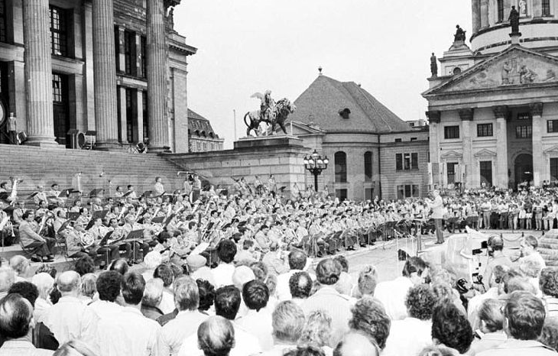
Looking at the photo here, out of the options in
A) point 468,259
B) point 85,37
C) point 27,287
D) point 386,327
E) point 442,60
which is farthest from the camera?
point 442,60

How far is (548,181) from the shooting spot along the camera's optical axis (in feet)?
198

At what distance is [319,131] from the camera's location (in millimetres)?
74199

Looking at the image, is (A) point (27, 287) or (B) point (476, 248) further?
(B) point (476, 248)

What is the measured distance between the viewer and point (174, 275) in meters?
7.92

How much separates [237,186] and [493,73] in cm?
4215

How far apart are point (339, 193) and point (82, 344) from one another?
7159cm

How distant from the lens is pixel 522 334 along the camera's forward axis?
12.8ft

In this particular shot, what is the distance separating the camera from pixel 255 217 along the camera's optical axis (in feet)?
71.8

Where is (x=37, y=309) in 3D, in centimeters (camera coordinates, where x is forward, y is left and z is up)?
(636, 255, -138)

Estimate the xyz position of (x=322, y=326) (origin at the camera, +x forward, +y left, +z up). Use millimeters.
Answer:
(4406, -319, -1099)

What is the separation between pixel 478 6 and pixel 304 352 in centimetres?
8220

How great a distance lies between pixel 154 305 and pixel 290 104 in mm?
28027

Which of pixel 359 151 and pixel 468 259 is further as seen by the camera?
pixel 359 151

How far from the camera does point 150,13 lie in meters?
36.6

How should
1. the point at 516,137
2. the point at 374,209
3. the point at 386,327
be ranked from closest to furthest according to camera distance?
1. the point at 386,327
2. the point at 374,209
3. the point at 516,137

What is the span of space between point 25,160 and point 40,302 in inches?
851

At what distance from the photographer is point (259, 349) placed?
499cm

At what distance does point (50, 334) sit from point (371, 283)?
11.4ft

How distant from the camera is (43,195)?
21848 mm

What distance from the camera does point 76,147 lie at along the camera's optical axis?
34.9 meters

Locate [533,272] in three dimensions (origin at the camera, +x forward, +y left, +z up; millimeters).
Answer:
(7776, -3339, -1236)
